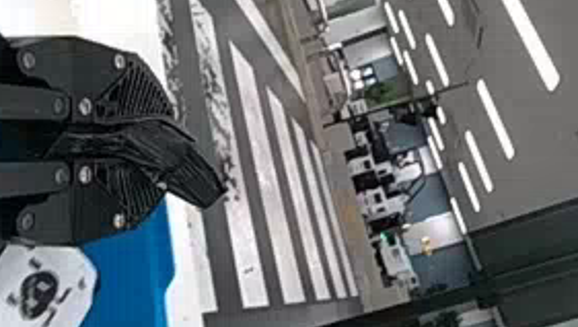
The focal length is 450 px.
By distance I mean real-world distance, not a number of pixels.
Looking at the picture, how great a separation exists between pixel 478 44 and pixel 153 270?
6.354 metres

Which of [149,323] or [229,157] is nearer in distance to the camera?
[149,323]

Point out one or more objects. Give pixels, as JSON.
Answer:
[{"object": "black packet", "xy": [192, 171]}]

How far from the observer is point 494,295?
4.376ft

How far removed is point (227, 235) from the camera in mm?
2586

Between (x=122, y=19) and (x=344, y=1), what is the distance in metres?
8.318

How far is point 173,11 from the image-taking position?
2.831m

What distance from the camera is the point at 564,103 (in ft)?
13.253

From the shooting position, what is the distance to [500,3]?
470.9cm

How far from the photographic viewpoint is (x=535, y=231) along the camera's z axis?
1.420 metres

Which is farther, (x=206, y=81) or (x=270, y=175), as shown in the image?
(x=270, y=175)

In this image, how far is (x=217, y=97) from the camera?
3.117 metres

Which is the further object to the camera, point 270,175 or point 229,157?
point 270,175

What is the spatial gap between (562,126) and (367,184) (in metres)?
5.446

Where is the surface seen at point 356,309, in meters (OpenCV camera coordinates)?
(0.891, 1.896, 5.877)

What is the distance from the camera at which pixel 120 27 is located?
50.4cm

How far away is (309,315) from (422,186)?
6510 millimetres

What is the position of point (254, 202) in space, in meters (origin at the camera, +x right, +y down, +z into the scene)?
(-0.241, 0.272, 3.193)
